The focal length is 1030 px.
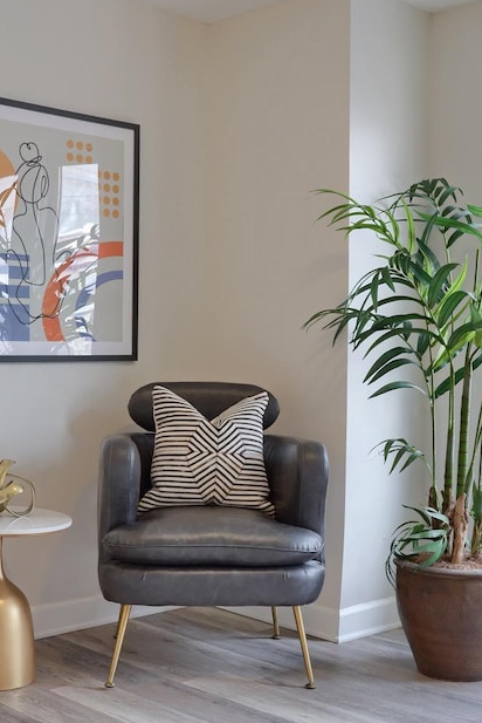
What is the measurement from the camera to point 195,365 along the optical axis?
4.35 meters

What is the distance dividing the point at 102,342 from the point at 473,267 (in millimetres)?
1479

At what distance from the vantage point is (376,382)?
12.8 feet

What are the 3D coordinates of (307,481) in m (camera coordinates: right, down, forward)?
(0.22, 0.40, 3.42)

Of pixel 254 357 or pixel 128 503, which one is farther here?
pixel 254 357

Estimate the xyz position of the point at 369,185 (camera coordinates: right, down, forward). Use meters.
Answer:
(0.48, -0.66, 3.90)

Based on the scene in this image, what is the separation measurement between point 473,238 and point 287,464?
1.21m

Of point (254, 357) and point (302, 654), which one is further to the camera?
point (254, 357)

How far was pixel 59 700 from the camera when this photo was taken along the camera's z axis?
3069mm

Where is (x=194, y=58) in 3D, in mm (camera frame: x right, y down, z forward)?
(-195, -1275, 4338)

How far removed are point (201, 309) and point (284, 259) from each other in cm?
51

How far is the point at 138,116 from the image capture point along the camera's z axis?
4.11 meters

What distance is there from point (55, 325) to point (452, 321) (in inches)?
56.7

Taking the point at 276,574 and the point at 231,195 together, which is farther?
the point at 231,195

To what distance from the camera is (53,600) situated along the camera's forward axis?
382cm

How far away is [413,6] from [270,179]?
0.88 meters

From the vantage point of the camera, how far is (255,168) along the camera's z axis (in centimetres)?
418

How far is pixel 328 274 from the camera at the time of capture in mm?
3877

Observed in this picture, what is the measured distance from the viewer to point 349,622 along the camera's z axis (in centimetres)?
382

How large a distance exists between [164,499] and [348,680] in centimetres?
85

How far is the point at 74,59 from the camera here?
3880mm
